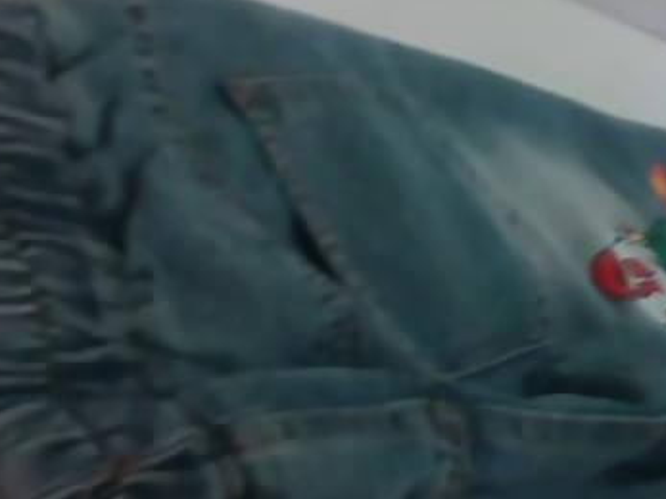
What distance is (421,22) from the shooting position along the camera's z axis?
21.43 inches

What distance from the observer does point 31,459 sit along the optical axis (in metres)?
0.24

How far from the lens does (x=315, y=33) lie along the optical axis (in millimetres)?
436

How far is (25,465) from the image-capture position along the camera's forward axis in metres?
0.23

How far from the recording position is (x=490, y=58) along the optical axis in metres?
0.57
